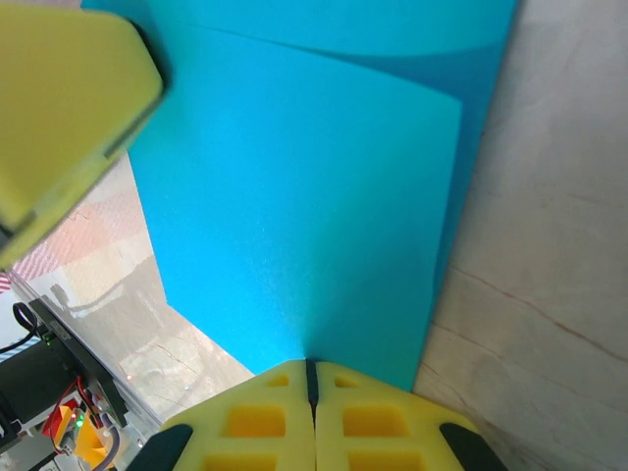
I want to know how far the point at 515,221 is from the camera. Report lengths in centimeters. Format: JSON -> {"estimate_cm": 4.7}
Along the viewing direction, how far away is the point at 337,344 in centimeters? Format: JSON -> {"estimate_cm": 8.3}
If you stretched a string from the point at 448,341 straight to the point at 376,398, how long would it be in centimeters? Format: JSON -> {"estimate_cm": 1.8}
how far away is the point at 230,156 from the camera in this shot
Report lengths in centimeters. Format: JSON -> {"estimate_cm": 7.9}
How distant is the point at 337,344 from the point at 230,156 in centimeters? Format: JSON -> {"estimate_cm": 4.6}
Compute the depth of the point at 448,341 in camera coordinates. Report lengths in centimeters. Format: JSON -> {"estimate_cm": 6.2}
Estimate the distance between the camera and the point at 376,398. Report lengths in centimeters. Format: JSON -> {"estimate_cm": 7.0}
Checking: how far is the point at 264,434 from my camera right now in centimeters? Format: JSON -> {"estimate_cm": 7.1}
